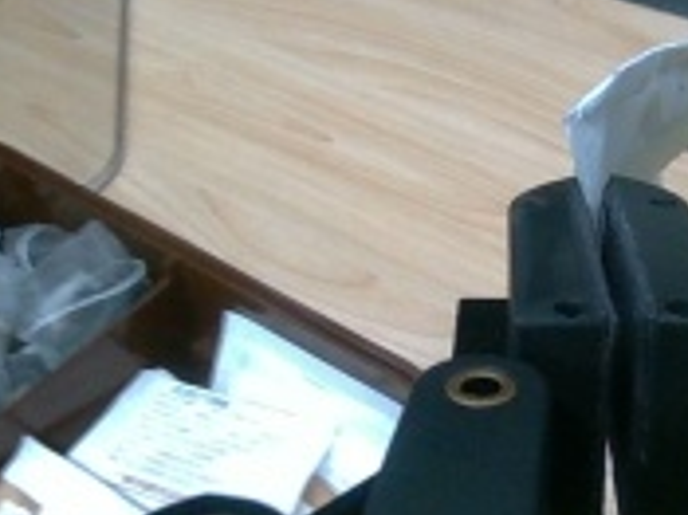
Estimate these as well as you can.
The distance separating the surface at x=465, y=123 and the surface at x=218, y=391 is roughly 18.9 centimeters.
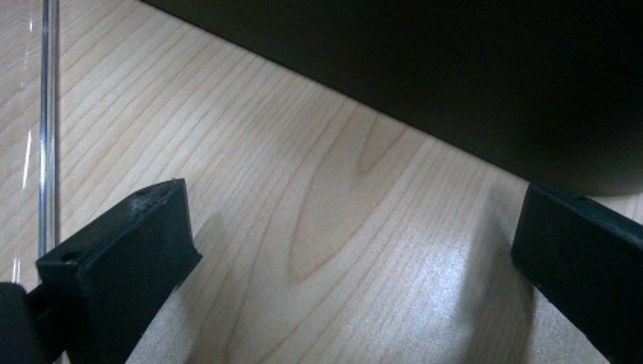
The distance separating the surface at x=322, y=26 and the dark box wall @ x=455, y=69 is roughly 4.0 centimeters.
